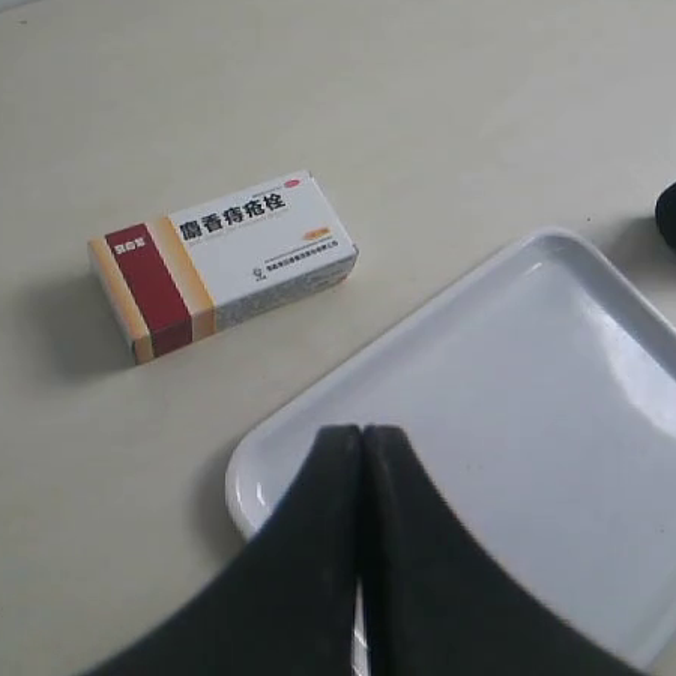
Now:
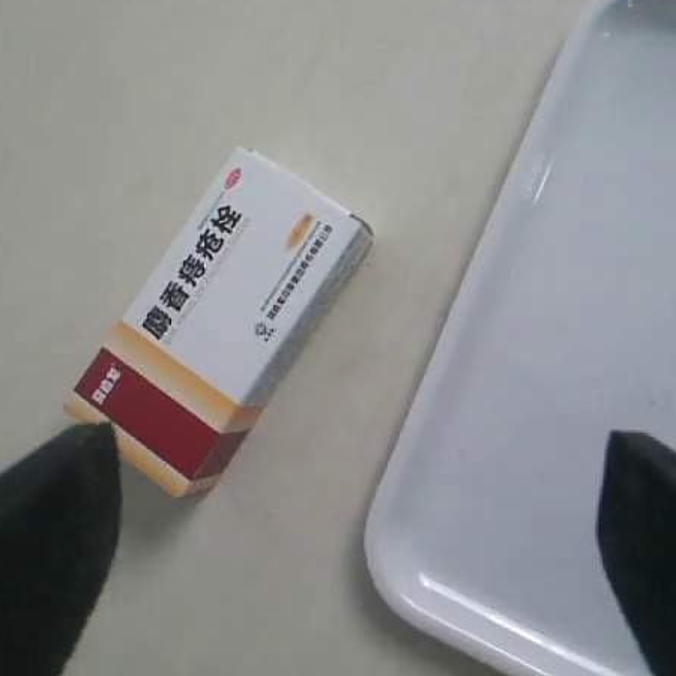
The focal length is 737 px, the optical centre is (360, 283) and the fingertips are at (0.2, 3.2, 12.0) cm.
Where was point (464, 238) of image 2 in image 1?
[401, 310]
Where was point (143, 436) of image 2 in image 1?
[134, 287]
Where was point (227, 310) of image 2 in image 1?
[241, 249]
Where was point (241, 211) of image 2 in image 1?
[286, 203]
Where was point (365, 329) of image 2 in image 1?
[310, 327]
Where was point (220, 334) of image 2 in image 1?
[227, 260]
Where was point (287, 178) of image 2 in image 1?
[325, 204]
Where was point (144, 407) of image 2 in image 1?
[148, 272]
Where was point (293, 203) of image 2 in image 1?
[321, 218]
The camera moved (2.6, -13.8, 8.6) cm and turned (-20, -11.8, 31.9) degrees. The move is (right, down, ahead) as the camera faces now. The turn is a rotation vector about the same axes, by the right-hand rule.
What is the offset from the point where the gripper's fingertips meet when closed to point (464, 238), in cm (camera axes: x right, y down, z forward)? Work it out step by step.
In image 1: (401, 310)
Lens distortion: small
Corrected for the turn = (401, 310) rotated by (20, 11.8, -31.9) degrees = (491, -19)
Disparity in y = -19 - 238 = -257 px
Pixels from centre = -19 - 283 = -302 px
Depth = (focal length * move down - pixels from centre * move ahead) / disparity = (737 * (-13.8) - (-302) * 8.6) / (-257) = (-10170.6 - (-2597.2)) / (-257) = -7573.4 / (-257) = 29.5 cm
Right of the camera = (x - centre x) * depth / focal length = (464 - 360) * 29.5 / 737 = 4.2 cm
Down from the camera = (y - centre y) * depth / focal length = (238 - 283) * 29.5 / 737 = -1.8 cm
Offset = (right, down, depth) - fingertips = (4.2, -1.8, 29.5) - (0.2, 3.2, 12.0) = (4.0, -5.0, 17.5) cm
Would the fingertips close on that exact spot? no
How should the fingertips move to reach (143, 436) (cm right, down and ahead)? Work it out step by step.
In image 1: (134, 287)
Lens distortion: small
Corrected for the turn = (134, 287) rotated by (20, 11.8, -31.9) degrees = (247, 118)
Disparity in y = 118 - 436 = -318 px
Pixels from centre = 118 - 283 = -165 px
Depth = (focal length * move down - pixels from centre * move ahead) / disparity = (737 * (-13.8) - (-165) * 8.6) / (-318) = (-10170.6 - (-1419)) / (-318) = -8751.6 / (-318) = 27.5 cm
Right of the camera = (x - centre x) * depth / focal length = (143 - 360) * 27.5 / 737 = -8.1 cm
Down from the camera = (y - centre y) * depth / focal length = (436 - 283) * 27.5 / 737 = 5.7 cm
Offset = (right, down, depth) - fingertips = (-8.1, 5.7, 27.5) - (0.2, 3.2, 12.0) = (-8.3, 2.5, 15.5) cm
Would the fingertips close on that exact spot? no
